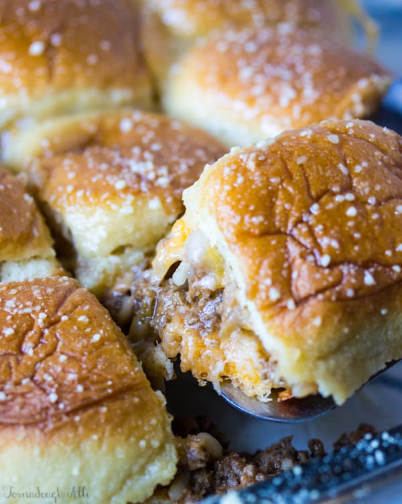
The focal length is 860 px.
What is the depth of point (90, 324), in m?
0.185
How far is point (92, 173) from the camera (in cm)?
21.5
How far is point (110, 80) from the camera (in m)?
0.247
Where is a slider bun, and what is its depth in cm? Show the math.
Pixel: (270, 84)
Opposite edges: (165, 90), (388, 77)
Apparent size = √((388 − 165)² + (90 − 77)²) = 223 px
Actual size ≈ 6.3 cm
Depth = focal length × actual size / apparent size = 860 × 6.3 / 223 = 24.3 cm
